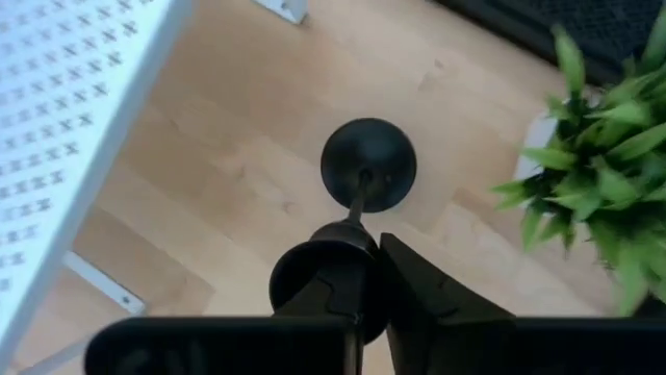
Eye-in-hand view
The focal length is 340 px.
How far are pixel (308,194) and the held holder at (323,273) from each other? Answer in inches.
8.4 in
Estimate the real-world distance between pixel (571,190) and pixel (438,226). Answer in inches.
5.3 in
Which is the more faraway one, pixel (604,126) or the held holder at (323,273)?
pixel (604,126)
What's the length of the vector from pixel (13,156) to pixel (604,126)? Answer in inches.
11.3 in
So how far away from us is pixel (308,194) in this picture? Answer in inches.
11.3 in
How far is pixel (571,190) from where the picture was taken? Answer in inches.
5.7 in
